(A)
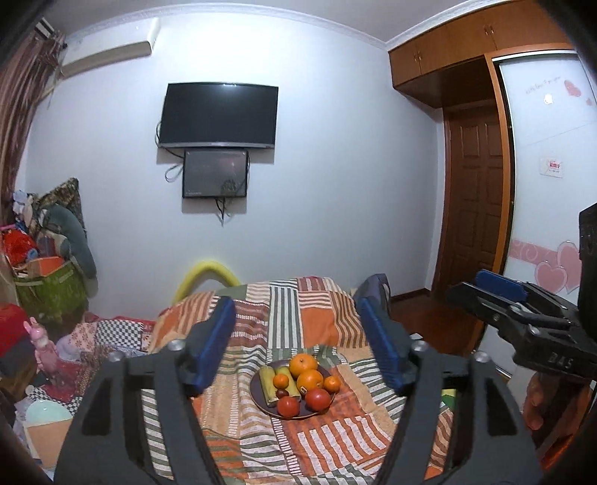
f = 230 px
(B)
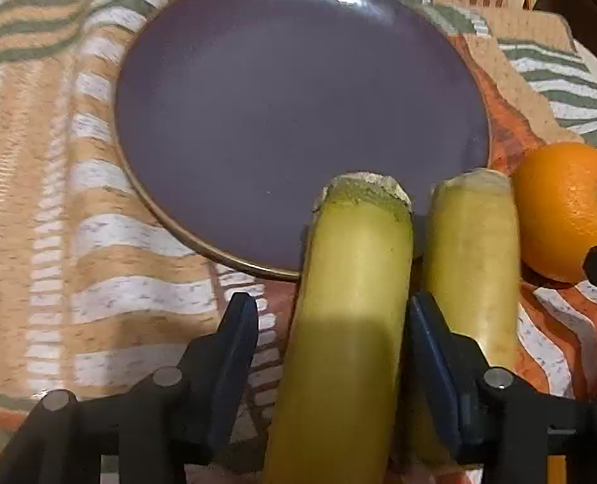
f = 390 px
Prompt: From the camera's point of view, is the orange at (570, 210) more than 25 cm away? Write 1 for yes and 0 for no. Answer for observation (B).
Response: 0

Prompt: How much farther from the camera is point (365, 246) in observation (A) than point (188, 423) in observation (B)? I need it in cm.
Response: 175 cm

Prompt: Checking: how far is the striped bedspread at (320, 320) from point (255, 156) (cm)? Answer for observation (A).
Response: 110 cm

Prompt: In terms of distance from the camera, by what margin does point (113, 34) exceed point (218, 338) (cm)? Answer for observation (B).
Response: 7 cm

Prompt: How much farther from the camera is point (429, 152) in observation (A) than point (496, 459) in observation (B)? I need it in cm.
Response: 184 cm

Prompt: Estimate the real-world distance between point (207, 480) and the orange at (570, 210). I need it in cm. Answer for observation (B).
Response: 17 cm

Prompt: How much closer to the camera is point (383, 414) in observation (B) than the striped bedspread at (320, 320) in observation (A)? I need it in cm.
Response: 61 cm

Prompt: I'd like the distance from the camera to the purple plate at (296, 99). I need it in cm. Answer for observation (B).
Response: 19 cm

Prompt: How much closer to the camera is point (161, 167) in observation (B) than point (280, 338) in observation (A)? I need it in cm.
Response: 49 cm

